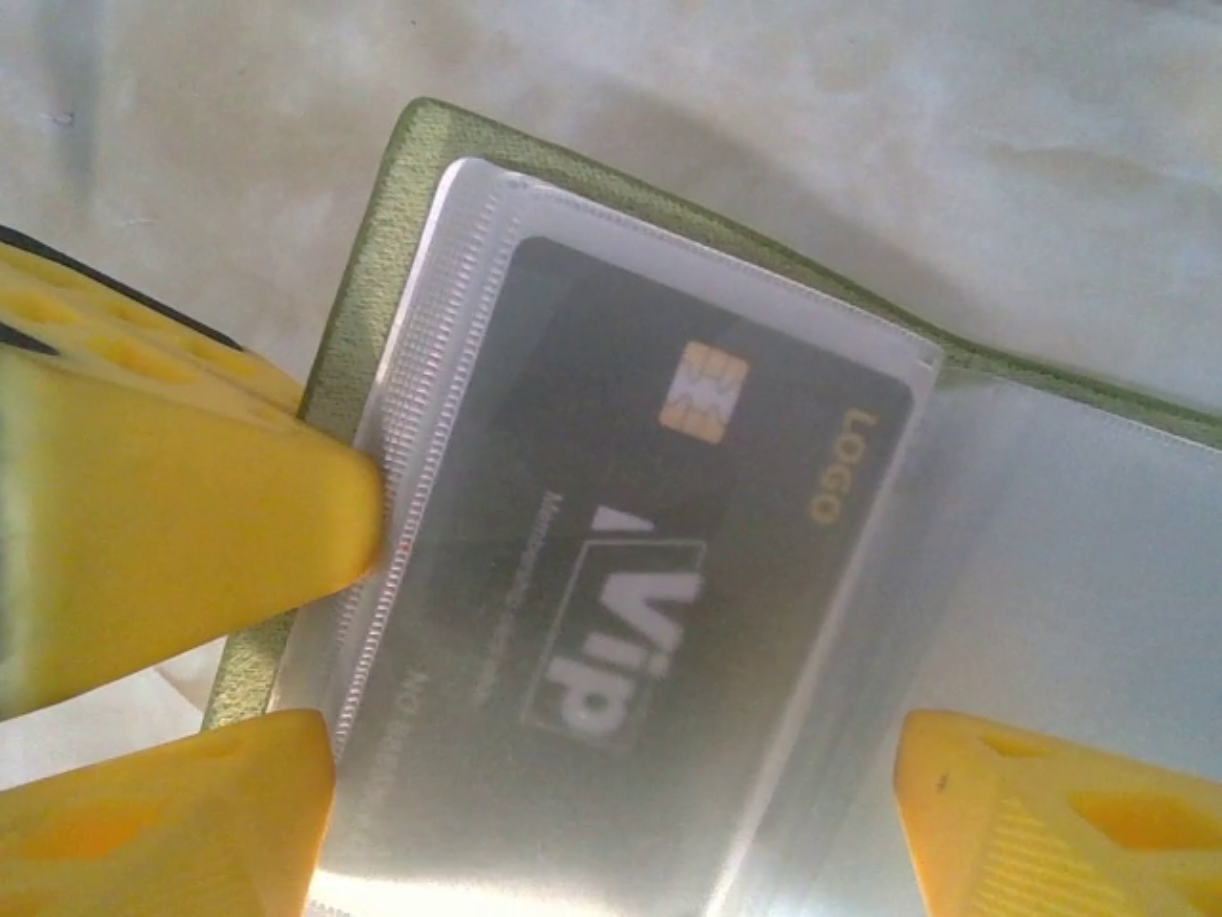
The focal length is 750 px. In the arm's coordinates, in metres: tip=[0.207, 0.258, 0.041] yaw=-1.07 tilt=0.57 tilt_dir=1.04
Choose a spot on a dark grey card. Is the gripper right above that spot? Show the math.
Dark grey card: pixel (611, 574)
Where the gripper would land: (626, 739)
Error right in the picture ≈ -0.001 m
Error up in the picture ≈ 0.022 m
Picture right, in the arm's axes = (cos(yaw), sin(yaw)) = (cos(-1.07), sin(-1.07)) = (0.480, -0.877)
Picture up, in the arm's axes = (-sin(yaw), cos(yaw)) = (0.877, 0.480)
Move = error right × picture right + error up × picture up = -0.001 × (0.480, -0.877) + 0.022 × (0.877, 0.480) = (0.019, 0.011) m
Target = tip + move = (0.207, 0.258) + (0.019, 0.011) = (0.226, 0.269) m
Length of the move = √(0.019² + 0.011²) = 0.022 m
Lined up (within 0.02 m)? 0.022 ≥ 0.02, so no
